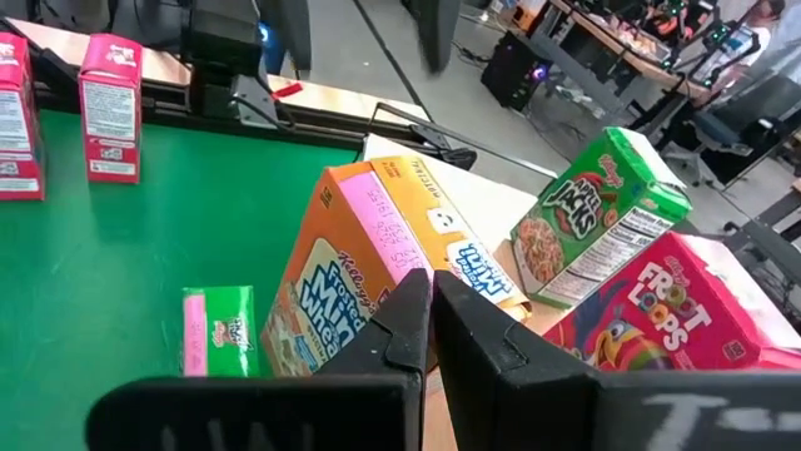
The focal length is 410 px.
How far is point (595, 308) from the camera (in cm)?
24.5
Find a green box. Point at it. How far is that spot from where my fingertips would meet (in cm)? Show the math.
Where the fingertips would meet: pixel (436, 292), depth ~ 10.9 cm
Green box: pixel (616, 201), depth ~ 26.3 cm
Forward = object depth - fingertip depth = 26.3 - 10.9 = 15.4 cm
Right of the fingertips ~ 13.2 cm
Down from the fingertips ~ -3.3 cm
Distance = sqrt(forward**2 + right**2 + down**2) = sqrt(15.4**2 + 13.2**2 + (-3.3)**2) = 20.5 cm
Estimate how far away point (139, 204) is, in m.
0.407
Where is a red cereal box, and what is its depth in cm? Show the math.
Position in the image: (20, 143)
Opposite edges: (22, 38), (22, 199)
Apparent span = 199 - 38 = 161 px
Real span ~ 13.5 cm
Depth = focal length * real span / apparent span = 410 * 13.5 / 161 = 34.4 cm
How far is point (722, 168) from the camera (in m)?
3.879
